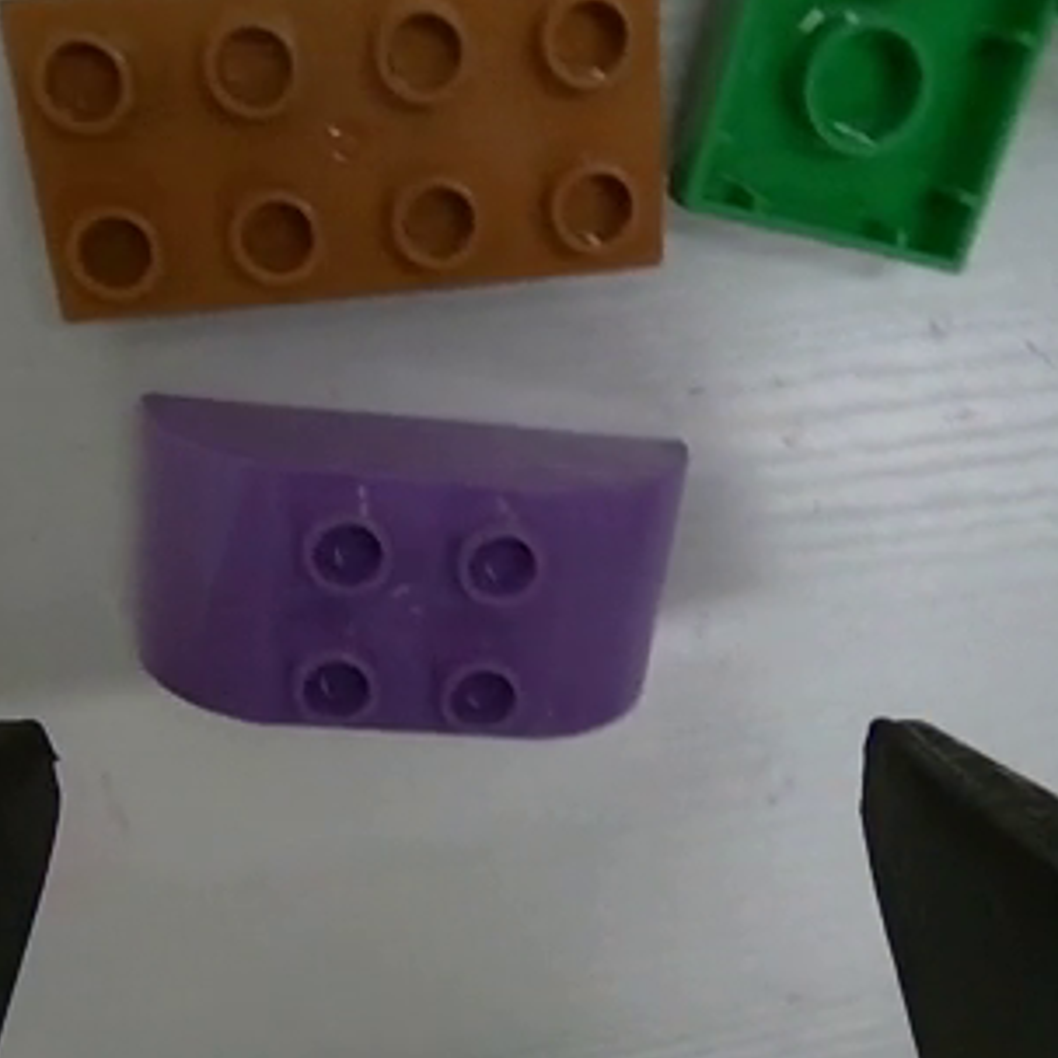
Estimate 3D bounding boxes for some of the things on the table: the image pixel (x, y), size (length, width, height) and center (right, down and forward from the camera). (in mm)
purple toy brick: [375, 570], [59, 32, 23], [-13, 4, 154] mm

